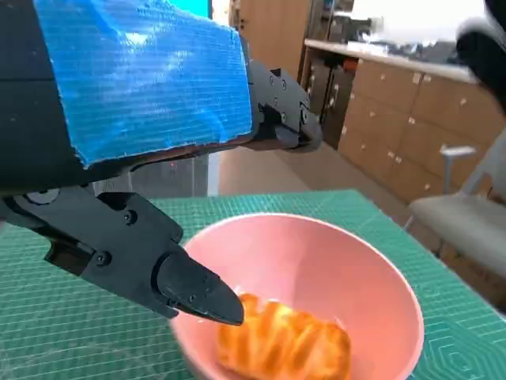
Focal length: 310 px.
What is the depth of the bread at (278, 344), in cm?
22.5
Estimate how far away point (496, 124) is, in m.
1.467
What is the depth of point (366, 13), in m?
2.703
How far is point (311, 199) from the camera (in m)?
0.564
